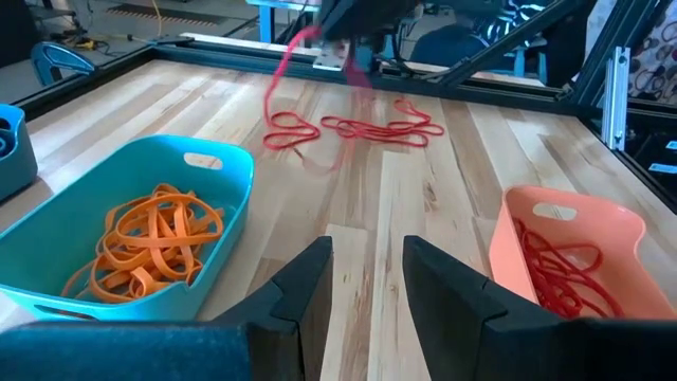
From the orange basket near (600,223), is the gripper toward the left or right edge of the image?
left

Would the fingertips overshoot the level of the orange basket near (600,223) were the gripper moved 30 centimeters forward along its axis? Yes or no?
yes

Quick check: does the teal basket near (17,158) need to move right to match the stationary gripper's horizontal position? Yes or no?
yes

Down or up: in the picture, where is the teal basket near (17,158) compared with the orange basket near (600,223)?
up

